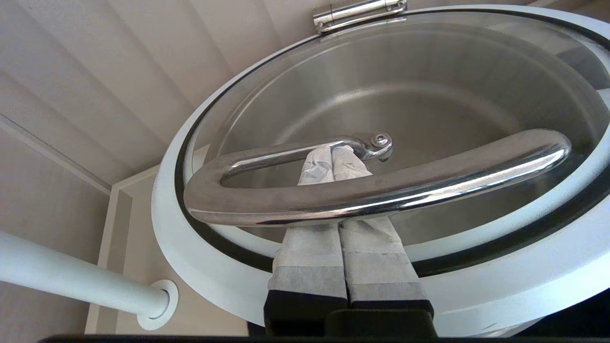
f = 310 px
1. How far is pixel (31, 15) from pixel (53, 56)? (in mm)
roughly 47 mm
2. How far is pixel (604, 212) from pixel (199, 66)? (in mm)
roughly 437 mm
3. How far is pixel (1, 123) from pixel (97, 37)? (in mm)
roughly 184 mm
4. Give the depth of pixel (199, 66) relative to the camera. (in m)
roughly 0.425 m
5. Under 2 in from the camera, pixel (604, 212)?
no
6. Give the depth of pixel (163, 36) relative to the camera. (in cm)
roughly 38.9 cm
